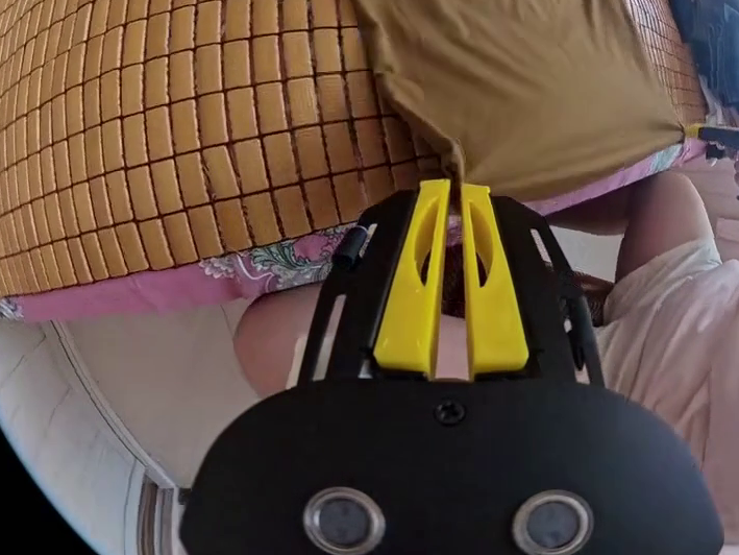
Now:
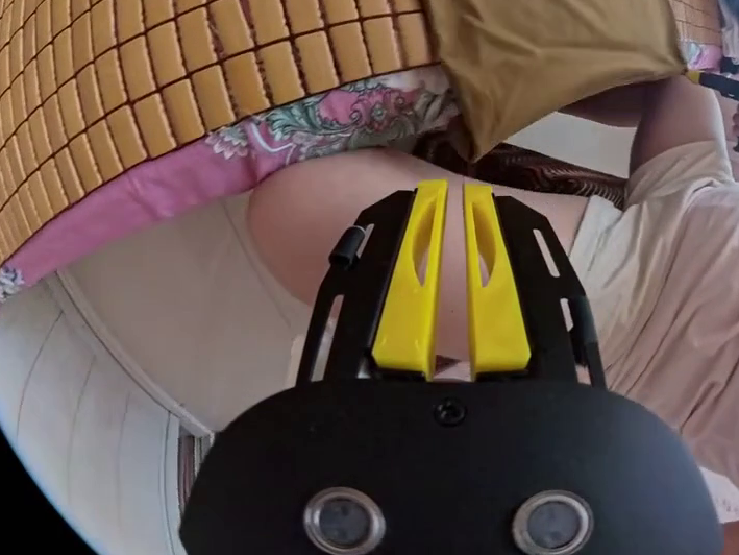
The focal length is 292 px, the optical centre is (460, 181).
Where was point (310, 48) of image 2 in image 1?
[285, 198]
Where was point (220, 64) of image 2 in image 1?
[211, 204]
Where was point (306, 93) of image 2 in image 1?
[283, 236]
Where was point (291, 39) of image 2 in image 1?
[269, 189]
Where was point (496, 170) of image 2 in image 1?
hidden
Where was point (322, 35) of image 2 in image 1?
[296, 188]
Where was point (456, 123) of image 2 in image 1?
hidden
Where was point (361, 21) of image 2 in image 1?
[330, 174]
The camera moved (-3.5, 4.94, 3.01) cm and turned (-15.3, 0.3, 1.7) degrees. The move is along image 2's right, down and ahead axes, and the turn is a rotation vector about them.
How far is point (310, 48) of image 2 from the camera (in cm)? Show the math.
Same point in image 1: (285, 198)
Lens distortion: too large to triangulate
Estimated depth ≈ 16.1 cm
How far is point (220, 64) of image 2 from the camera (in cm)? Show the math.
Same point in image 1: (211, 204)
Lens distortion: too large to triangulate
Estimated depth ≈ 13.5 cm
